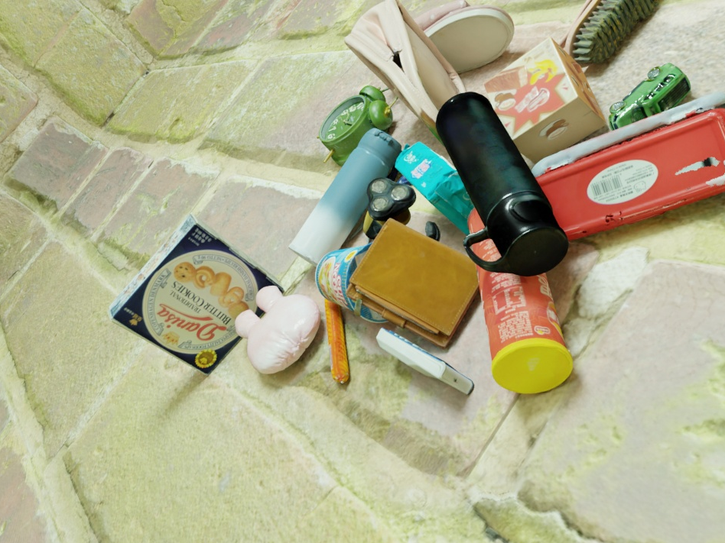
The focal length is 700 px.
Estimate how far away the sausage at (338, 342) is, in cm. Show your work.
Edge pixels: (332, 302), (342, 384)
Real span ≈ 10.6 cm
Apparent span = sqrt((342 - 332)^2 + (384 - 302)^2) = 83 px
Distance from the camera = focal length * real span / apparent span = 700 * 10.6 / 83 = 89.4 cm
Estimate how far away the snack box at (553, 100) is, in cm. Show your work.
Edge pixels: (520, 57), (573, 144)
Real span ≈ 11.9 cm
Apparent span = sqrt((573 - 520)^2 + (144 - 57)^2) = 102 px
Distance from the camera = focal length * real span / apparent span = 700 * 11.9 / 102 = 81.7 cm
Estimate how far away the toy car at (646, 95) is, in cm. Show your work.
Edge pixels: (608, 117), (690, 84)
Real span ≈ 9.4 cm
Apparent span = sqrt((690 - 608)^2 + (117 - 84)^2) = 88 px
Distance from the camera = focal length * real span / apparent span = 700 * 9.4 / 88 = 74.8 cm
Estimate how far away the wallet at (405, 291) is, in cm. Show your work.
Edge pixels: (362, 258), (468, 310)
Real span ≈ 13.2 cm
Apparent span = sqrt((468 - 362)^2 + (310 - 258)^2) = 118 px
Distance from the camera = focal length * real span / apparent span = 700 * 13.2 / 118 = 78.3 cm
